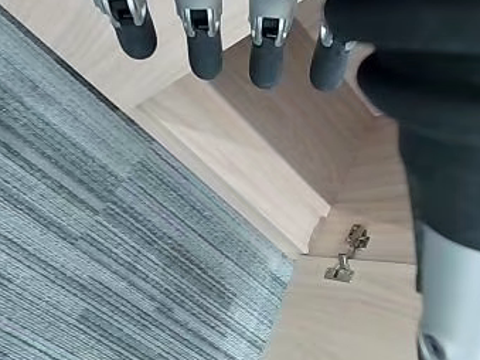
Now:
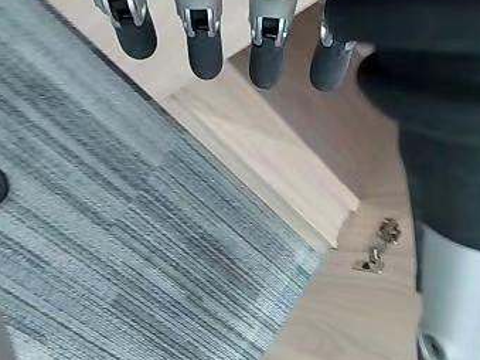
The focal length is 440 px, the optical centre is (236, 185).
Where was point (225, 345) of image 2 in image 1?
[197, 355]
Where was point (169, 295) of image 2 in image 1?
[138, 308]
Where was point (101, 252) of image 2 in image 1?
[67, 267]
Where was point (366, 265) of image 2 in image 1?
[337, 273]
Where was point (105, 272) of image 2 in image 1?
[71, 287]
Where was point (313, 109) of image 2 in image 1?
[283, 118]
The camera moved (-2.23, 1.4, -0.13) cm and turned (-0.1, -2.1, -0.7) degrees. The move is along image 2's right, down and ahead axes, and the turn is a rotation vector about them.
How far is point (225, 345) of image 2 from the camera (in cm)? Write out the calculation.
In image 1: (197, 355)
Lens distortion: small
Without the rotation = (197, 355) rotated by (0.1, 2.1, 0.7) degrees = (211, 353)
Shift in x = 211 - 225 = -14 px
Pixels from centre = 211 - 236 = -25 px
Depth = (focal length × move right - pixels from centre × move ahead) / shift = (440 × (-2.23) - (-25) × (-0.13)) / (-14) = (-981.2 - 3.25) / (-14) = -984.45 / (-14) = 70.3 cm
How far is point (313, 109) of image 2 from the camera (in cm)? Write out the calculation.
In image 1: (283, 118)
Lens distortion: small
Without the rotation = (283, 118) rotated by (0.1, 2.1, 0.7) degrees = (300, 118)
Shift in x = 300 - 313 = -13 px
Pixels from centre = 300 - 236 = 64 px
Depth = (focal length × move right - pixels from centre × move ahead) / shift = (440 × (-2.23) - 64 × (-0.13)) / (-13) = (-981.2 - (-8.32)) / (-13) = -972.88 / (-13) = 74.8 cm
